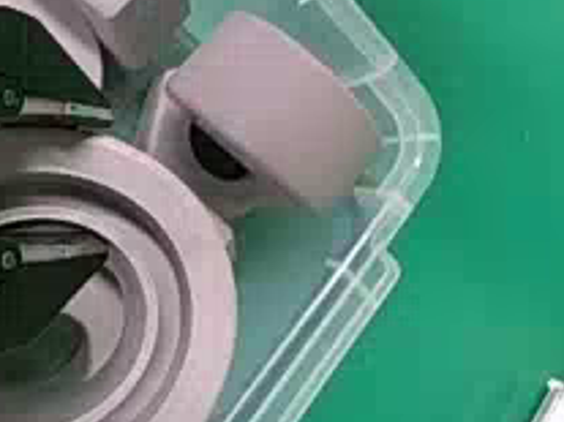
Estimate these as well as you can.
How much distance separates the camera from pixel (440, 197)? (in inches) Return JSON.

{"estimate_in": 18.3}

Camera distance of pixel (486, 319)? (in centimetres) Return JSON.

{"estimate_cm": 48.6}

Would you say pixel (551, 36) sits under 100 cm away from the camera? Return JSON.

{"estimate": true}

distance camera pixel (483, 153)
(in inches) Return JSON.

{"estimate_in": 18.9}

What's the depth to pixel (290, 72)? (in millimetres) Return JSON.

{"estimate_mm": 233}

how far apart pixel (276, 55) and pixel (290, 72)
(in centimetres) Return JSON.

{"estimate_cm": 0.8}

